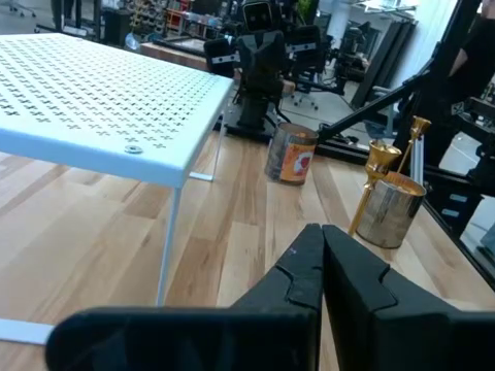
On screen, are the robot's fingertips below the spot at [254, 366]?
No.

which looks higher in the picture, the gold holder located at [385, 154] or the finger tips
The gold holder located at [385, 154].

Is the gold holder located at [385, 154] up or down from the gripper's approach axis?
Down.

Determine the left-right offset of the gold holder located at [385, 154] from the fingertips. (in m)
0.081 m to the right.

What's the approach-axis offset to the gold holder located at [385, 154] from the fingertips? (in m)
0.227 m.

